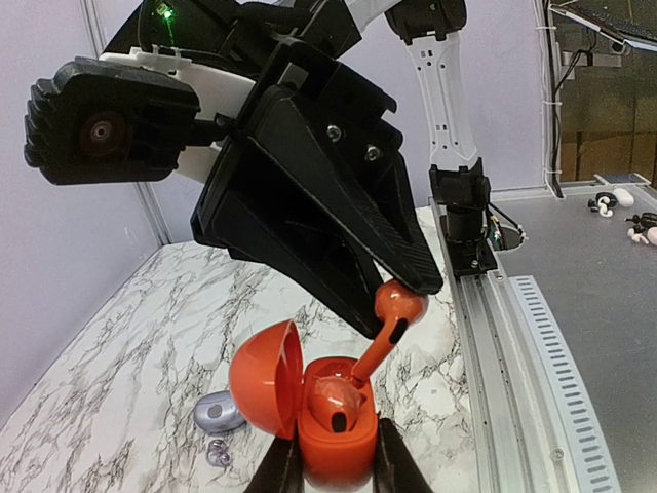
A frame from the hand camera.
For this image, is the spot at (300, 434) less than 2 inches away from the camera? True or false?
false
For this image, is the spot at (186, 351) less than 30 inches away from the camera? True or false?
true
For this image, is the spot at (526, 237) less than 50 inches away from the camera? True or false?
true
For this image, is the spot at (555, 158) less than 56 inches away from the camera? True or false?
true
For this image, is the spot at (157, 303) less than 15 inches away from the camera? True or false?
false
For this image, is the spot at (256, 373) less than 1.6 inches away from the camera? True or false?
false
